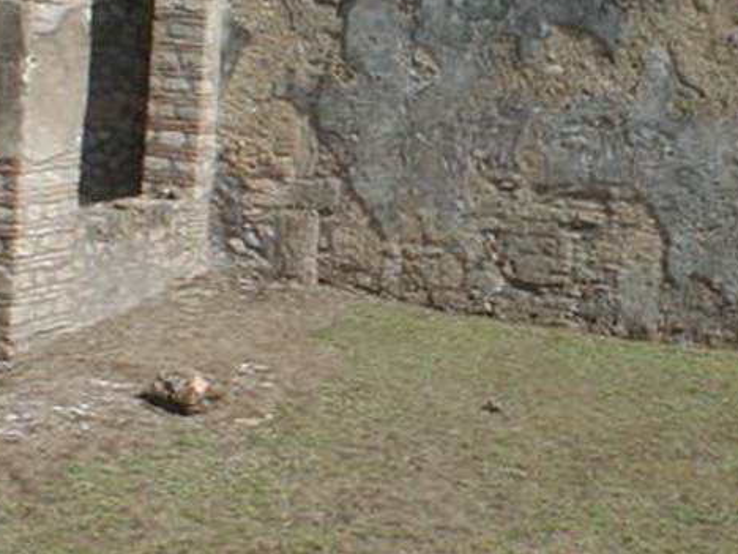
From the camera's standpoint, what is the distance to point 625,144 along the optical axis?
31.4ft

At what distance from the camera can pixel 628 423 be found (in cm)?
773

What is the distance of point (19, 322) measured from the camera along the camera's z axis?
8.13 m

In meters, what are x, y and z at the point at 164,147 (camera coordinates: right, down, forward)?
(-1.21, -0.77, 10.03)

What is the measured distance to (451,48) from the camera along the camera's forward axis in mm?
9785

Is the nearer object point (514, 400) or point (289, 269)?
point (514, 400)

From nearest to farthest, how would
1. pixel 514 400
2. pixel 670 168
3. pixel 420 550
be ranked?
1. pixel 420 550
2. pixel 514 400
3. pixel 670 168

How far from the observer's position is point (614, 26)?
31.2 ft

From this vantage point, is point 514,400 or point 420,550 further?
point 514,400

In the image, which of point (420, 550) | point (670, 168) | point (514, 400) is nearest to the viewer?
point (420, 550)

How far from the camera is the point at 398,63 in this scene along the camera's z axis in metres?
9.87

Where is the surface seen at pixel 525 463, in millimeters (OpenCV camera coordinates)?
(652, 771, 7010)

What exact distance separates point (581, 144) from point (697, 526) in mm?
3848

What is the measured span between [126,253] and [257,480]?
9.98 ft

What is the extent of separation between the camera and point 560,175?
9688 millimetres

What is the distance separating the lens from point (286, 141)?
1011cm

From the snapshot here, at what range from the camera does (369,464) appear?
685 cm

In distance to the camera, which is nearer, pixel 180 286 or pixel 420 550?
pixel 420 550

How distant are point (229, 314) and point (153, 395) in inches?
77.6

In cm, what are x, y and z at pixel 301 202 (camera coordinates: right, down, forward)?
(-40, -45, 1012)

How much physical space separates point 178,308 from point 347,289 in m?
1.11

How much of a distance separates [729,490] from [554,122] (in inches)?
138

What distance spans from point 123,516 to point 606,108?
14.9 feet
